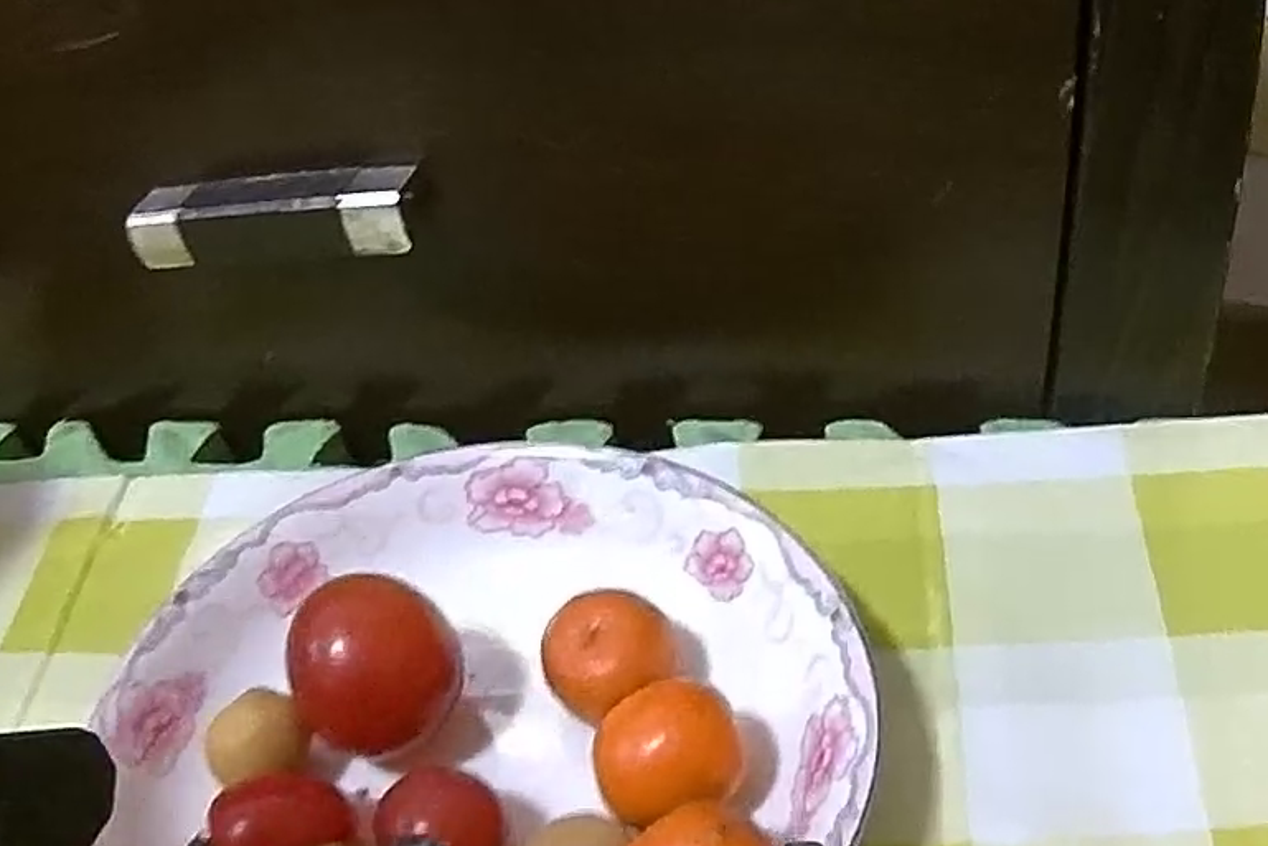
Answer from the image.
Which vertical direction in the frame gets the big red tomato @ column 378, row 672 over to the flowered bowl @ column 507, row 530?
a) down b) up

b

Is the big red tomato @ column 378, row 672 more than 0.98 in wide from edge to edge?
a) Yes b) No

a

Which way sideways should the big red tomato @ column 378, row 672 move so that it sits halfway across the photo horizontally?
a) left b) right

b

